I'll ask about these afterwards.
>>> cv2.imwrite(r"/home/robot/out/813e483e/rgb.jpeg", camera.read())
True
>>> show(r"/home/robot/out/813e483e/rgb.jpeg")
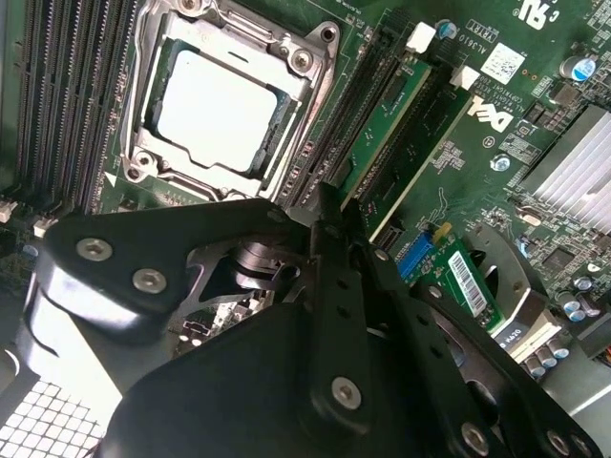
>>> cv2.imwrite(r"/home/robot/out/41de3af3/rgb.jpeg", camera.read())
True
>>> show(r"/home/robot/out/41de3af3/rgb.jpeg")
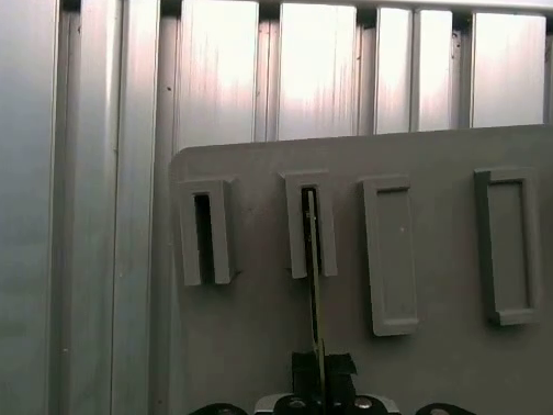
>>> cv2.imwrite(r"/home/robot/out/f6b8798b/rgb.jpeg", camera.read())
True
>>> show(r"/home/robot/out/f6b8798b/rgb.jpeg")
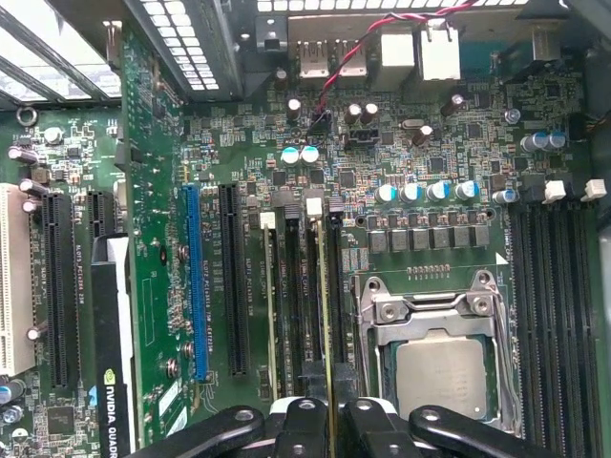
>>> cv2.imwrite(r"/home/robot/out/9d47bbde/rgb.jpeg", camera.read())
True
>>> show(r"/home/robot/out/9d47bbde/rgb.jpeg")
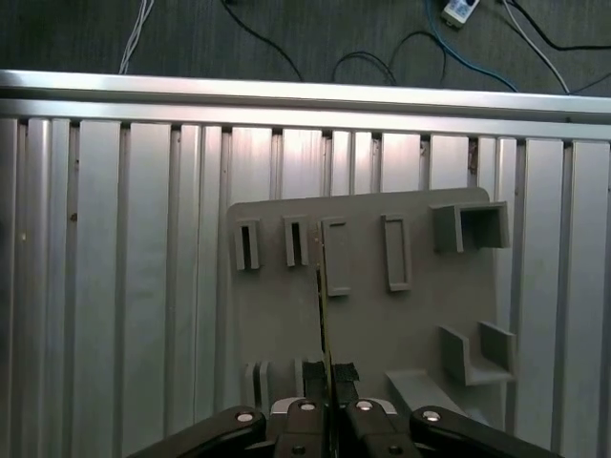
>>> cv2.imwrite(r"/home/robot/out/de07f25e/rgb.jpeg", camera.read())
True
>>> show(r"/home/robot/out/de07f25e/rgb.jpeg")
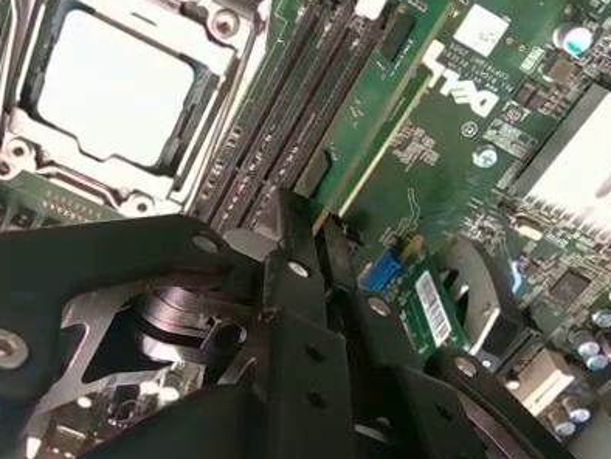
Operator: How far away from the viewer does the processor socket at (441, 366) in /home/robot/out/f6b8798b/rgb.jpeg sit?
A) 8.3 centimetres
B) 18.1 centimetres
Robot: B)
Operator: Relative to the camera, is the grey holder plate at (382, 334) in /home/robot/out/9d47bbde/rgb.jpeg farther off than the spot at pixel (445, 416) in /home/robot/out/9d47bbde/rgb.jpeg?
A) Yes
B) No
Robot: A)
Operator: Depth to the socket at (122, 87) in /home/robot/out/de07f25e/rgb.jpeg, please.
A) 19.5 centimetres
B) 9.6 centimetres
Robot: A)
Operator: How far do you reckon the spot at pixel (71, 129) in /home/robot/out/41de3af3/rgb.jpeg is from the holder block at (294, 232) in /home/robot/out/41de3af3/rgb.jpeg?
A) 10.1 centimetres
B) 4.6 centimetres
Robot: A)
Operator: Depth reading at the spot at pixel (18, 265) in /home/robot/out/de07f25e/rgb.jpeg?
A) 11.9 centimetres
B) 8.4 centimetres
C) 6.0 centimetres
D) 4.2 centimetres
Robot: B)
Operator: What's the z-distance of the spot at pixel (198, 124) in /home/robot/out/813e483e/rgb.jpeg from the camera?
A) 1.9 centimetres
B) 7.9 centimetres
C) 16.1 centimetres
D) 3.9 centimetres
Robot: C)
